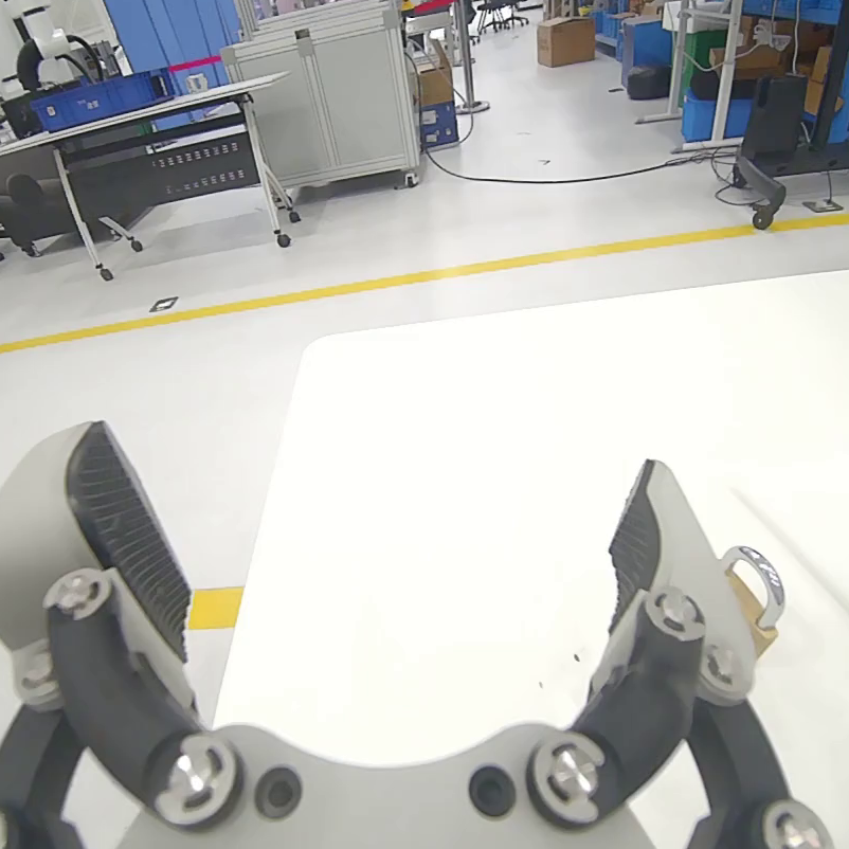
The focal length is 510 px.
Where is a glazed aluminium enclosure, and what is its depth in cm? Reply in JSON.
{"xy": [319, 95], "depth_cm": 265.6}
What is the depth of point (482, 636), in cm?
29.2
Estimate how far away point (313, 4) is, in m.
2.543
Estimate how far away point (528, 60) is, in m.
5.014
